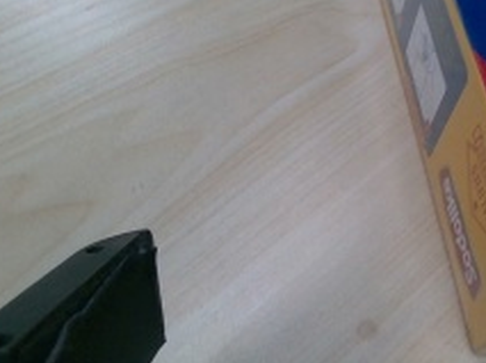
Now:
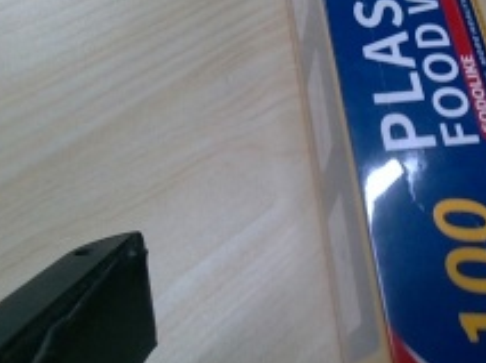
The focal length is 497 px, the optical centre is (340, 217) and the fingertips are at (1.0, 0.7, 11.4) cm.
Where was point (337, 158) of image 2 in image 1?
out of view
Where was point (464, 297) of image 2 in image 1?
out of view
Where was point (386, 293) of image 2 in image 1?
[468, 28]
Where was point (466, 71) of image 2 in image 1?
out of view
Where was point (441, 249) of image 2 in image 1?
out of view
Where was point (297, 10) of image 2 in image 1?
out of view
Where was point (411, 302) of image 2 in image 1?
out of view
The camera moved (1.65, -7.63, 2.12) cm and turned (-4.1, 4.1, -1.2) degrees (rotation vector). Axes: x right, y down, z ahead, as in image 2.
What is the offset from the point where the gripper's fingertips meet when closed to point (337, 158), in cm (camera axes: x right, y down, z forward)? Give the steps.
In image 1: out of view, so can't triangulate
Estimated depth ≈ 13.9 cm
Right of the camera = (x - centre x) × depth / focal length = (337 - 340) × 13.9 / 497 = -0.1 cm
Down from the camera = (y - centre y) × depth / focal length = (158 - 217) × 13.9 / 497 = -1.7 cm
Offset = (right, down, depth) - fingertips = (-0.1, -1.7, 13.9) - (1.0, 0.7, 11.4) = (-1.1, -2.4, 2.5) cm
Would the fingertips close on that exact spot? no
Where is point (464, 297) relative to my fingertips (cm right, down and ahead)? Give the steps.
In image 1: out of view, so can't triangulate
Estimated depth ≈ 11.3 cm
Right of the camera = (x - centre x) × depth / focal length = (464 - 340) × 11.3 / 497 = 2.8 cm
Down from the camera = (y - centre y) × depth / focal length = (297 - 217) × 11.3 / 497 = 1.8 cm
Offset = (right, down, depth) - fingertips = (2.8, 1.8, 11.3) - (1.0, 0.7, 11.4) = (1.8, 1.1, -0.1) cm
Would the fingertips close on that exact spot? maybe
